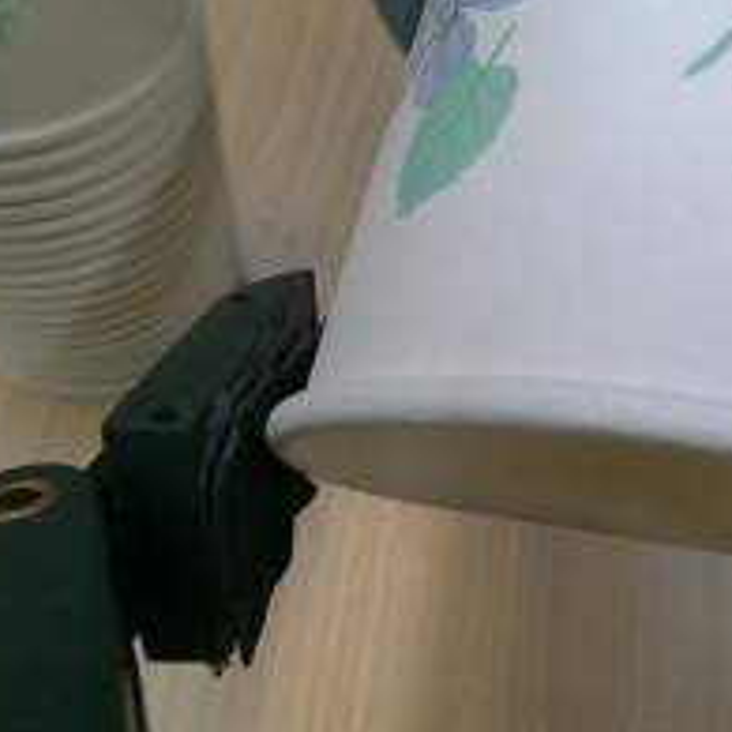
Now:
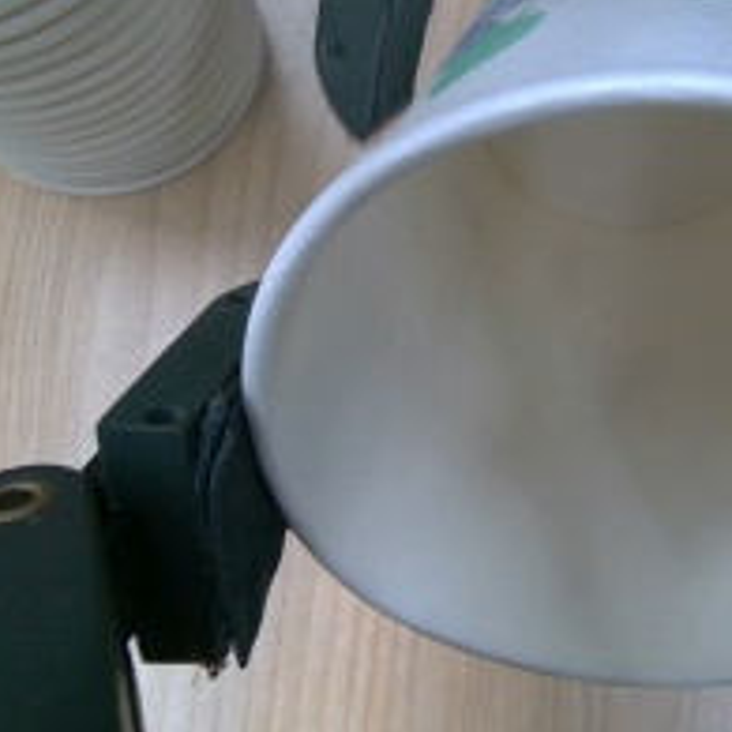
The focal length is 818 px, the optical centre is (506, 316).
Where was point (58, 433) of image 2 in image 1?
hidden
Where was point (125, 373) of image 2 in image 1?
hidden
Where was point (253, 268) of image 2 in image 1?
hidden
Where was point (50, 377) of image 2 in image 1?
hidden
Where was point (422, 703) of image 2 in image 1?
out of view
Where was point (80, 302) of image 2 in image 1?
hidden
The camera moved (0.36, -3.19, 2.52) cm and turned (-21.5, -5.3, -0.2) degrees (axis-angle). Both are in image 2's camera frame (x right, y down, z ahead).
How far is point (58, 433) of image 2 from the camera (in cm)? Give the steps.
Match in image 1: hidden, so can't triangulate
Depth ≈ 17.6 cm
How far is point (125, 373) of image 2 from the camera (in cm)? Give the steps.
Match in image 1: hidden, so can't triangulate
Depth ≈ 17.9 cm
